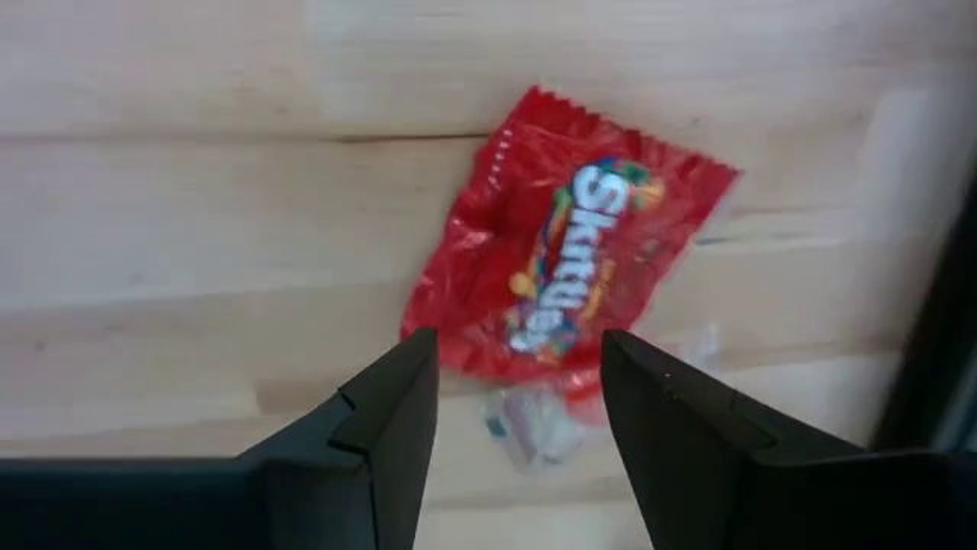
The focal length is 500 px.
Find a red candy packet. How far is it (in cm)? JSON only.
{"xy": [585, 203], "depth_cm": 12.6}
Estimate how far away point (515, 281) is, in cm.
13.6
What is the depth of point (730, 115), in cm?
12.8
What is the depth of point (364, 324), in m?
0.147
